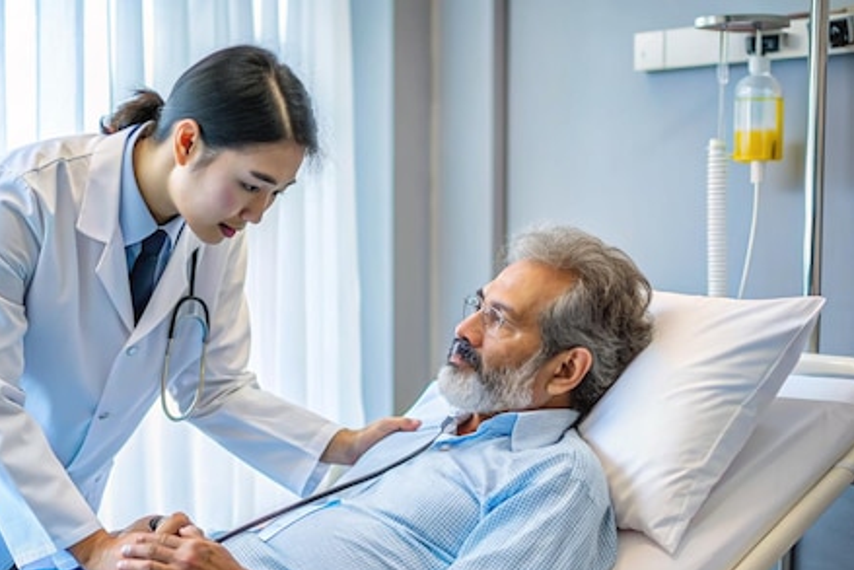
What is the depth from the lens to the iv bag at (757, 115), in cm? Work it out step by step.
Opposite edges: (760, 55), (757, 162)
Real span across the view ≈ 19.5 cm
Span in the image = √((760 - 757)² + (162 - 55)²) = 107 px
Focal length ≈ 1460 px
Distance from the camera = focal length × real span / span in the image = 1460 × 19.5 / 107 = 266.1 cm
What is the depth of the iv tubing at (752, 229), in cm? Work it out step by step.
Opposite edges: (756, 161), (743, 297)
Real span across the view ≈ 26.1 cm
Span in the image = √((756 - 743)² + (297 - 161)²) = 137 px
Distance from the camera = focal length × real span / span in the image = 1460 × 26.1 / 137 = 278.1 cm
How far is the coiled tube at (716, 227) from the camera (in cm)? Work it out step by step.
Opposite edges: (717, 137), (716, 297)
Real span across the view ≈ 29.8 cm
Span in the image = √((717 - 716)² + (297 - 137)²) = 160 px
Distance from the camera = focal length × real span / span in the image = 1460 × 29.8 / 160 = 271.9 cm
